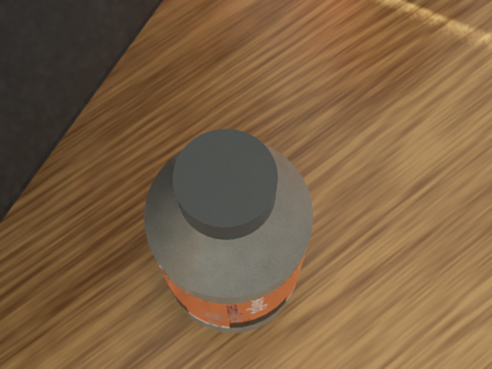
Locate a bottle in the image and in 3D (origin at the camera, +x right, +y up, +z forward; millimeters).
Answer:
[229, 229], at (-5, -13, 198)

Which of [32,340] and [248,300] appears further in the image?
[32,340]

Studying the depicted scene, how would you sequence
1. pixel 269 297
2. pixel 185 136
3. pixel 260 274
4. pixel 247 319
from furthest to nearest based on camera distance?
pixel 185 136 > pixel 247 319 > pixel 269 297 > pixel 260 274

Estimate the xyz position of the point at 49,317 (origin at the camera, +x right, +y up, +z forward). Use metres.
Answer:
(-0.084, -0.057, 0.301)

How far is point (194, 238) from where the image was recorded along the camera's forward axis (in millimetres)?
213

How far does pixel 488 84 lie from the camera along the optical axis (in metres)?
0.339

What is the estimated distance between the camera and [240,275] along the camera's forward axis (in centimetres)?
21.9

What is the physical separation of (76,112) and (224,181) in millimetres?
150

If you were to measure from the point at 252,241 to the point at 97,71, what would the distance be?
0.145m

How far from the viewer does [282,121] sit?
332 millimetres

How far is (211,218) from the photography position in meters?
0.197

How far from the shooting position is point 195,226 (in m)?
0.205

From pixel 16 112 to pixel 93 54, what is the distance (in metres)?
0.055

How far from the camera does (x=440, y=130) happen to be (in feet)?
1.085

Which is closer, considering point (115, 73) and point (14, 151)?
point (14, 151)

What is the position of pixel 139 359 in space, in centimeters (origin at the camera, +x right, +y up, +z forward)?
(-4.5, -7.3, 29.5)

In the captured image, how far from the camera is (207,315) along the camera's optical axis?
26.5cm

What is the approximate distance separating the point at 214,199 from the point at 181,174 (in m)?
0.012
